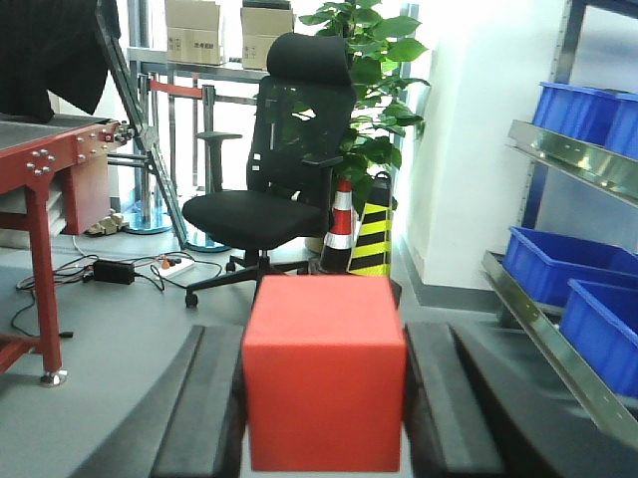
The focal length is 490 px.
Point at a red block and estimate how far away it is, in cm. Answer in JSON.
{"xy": [324, 373], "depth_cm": 9.0}
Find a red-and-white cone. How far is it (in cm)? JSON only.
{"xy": [341, 224], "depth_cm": 249.9}
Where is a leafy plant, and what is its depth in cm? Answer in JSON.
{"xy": [369, 60], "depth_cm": 224.1}
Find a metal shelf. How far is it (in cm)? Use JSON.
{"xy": [558, 149], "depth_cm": 155.2}
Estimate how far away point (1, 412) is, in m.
1.46
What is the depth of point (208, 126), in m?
2.56
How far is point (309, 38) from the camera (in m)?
2.08
